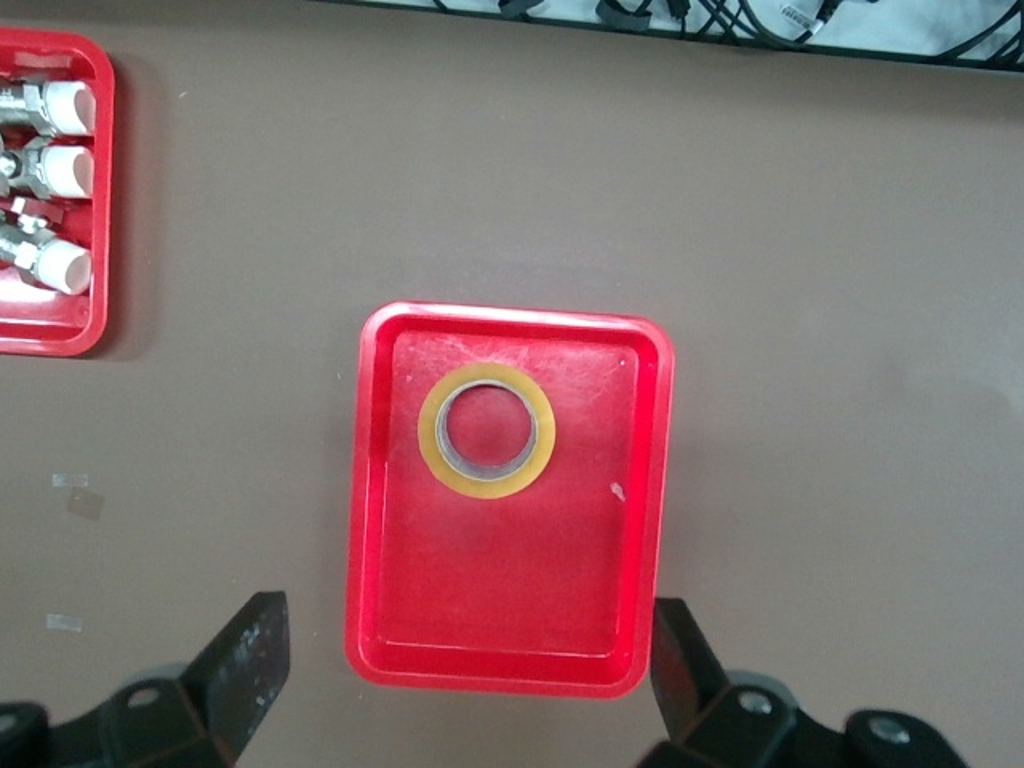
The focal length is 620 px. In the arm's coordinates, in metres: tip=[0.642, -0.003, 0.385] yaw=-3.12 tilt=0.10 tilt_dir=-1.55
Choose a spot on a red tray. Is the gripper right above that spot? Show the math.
Red tray: at (517, 592)
Where the gripper would land: (500, 445)
Offset right in the picture ≈ 0.012 m
Offset up in the picture ≈ -0.134 m
Picture right, in the arm's axes = (cos(yaw), sin(yaw)) = (cos(-3.12), sin(-3.12)) = (-1.000, -0.022)
Picture up, in the arm's axes = (-sin(yaw), cos(yaw)) = (0.022, -1.000)
Move = offset right × picture right + offset up × picture up = 0.012 × (-1.000, -0.022) + (-0.134) × (0.022, -1.000) = (-0.015, 0.134) m
New position = tip + move = (0.642, -0.003) + (-0.015, 0.134) = (0.627, 0.131) m
Length of the move = √((-0.015)² + 0.134²) = 0.135 m
Lined up (within 0.02 m)? 0.135 ≥ 0.02, so no
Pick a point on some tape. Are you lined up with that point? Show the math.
Tape: at (482, 480)
Where the gripper would land: (500, 445)
Offset right in the picture ≈ -0.014 m
Offset up in the picture ≈ -0.023 m
Picture right, in the arm's axes = (cos(yaw), sin(yaw)) = (cos(-3.12), sin(-3.12)) = (-1.000, -0.022)
Picture up, in the arm's axes = (-sin(yaw), cos(yaw)) = (0.022, -1.000)
Move = offset right × picture right + offset up × picture up = -0.014 × (-1.000, -0.022) + (-0.023) × (0.022, -1.000) = (0.013, 0.023) m
New position = tip + move = (0.642, -0.003) + (0.013, 0.023) = (0.655, 0.020) m
Length of the move = √(0.013² + 0.023²) = 0.026 m
Lined up (within 0.02 m)? 0.026 ≥ 0.02, so no
